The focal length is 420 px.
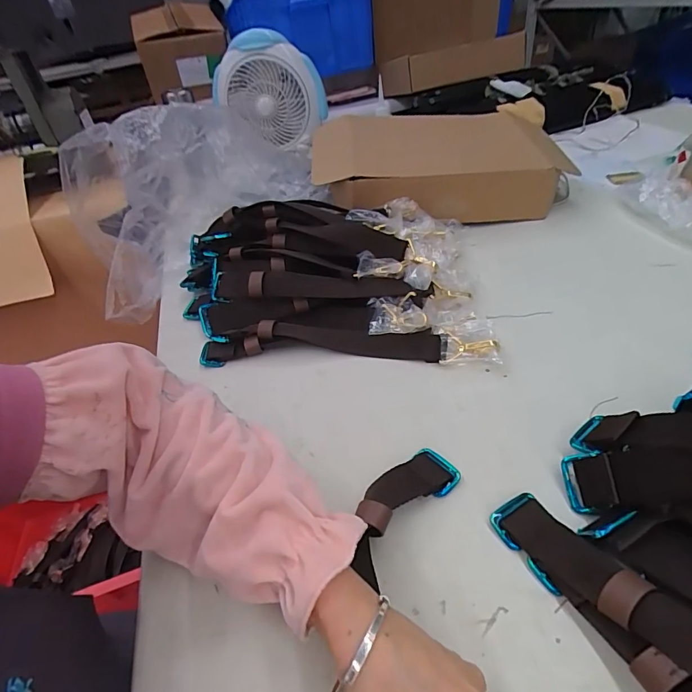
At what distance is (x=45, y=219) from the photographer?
78.9 centimetres

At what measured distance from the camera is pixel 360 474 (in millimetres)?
381

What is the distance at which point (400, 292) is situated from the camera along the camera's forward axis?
525 millimetres

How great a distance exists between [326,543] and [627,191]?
76.3 cm

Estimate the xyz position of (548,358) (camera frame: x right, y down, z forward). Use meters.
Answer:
(0.228, 0.014, 0.472)

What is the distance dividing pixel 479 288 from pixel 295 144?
676 millimetres

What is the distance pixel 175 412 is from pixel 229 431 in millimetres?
40

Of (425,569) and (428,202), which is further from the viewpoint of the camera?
(428,202)

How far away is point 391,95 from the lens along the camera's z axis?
1.21 m

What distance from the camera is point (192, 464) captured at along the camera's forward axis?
0.26 metres

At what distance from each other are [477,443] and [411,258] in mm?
255

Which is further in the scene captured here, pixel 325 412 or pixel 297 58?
pixel 297 58

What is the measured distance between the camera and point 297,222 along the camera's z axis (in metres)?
0.59

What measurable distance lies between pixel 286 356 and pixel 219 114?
0.36 metres

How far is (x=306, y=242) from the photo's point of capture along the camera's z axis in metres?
0.57

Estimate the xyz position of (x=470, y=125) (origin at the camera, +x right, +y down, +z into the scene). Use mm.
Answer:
(252, -446, 848)

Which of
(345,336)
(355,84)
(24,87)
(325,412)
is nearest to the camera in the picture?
(325,412)

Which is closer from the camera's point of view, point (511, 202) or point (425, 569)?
point (425, 569)

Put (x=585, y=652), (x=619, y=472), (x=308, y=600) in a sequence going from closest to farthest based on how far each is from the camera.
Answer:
1. (x=308, y=600)
2. (x=585, y=652)
3. (x=619, y=472)

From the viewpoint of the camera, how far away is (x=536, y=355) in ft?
1.55

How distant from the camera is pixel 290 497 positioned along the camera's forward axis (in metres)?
0.25

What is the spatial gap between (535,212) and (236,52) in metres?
0.67

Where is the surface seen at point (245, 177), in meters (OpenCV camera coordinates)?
(-0.190, -0.318, 0.792)
